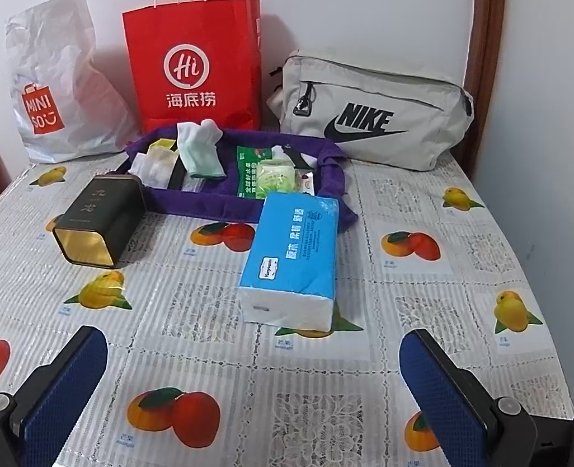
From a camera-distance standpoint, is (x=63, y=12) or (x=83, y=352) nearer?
(x=83, y=352)

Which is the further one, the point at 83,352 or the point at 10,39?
the point at 10,39

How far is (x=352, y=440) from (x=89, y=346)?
0.243 m

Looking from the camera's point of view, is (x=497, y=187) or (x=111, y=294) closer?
(x=111, y=294)

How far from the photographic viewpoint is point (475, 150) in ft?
2.372

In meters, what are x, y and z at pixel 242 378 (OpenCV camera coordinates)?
(-0.038, 0.132, 0.291)

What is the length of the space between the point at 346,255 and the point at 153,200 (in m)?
0.274

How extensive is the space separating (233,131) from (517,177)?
0.571 m

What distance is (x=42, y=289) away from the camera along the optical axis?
13.59 inches

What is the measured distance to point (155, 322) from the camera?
1.084 feet

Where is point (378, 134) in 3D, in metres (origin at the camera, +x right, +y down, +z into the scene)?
(0.159, -0.169, 0.562)

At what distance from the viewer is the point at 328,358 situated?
31.1 centimetres

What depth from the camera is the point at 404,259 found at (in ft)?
1.362

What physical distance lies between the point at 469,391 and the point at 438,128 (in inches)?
22.51

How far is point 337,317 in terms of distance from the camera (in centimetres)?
35.0

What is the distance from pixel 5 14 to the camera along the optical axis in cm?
49.1

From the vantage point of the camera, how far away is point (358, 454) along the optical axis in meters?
0.239
